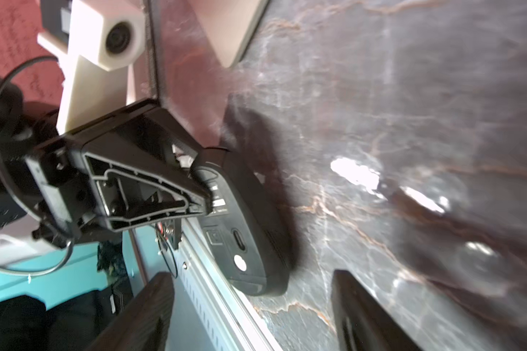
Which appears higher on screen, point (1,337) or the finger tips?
the finger tips
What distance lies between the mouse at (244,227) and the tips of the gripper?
4.7 centimetres
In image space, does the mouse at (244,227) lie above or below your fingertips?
above
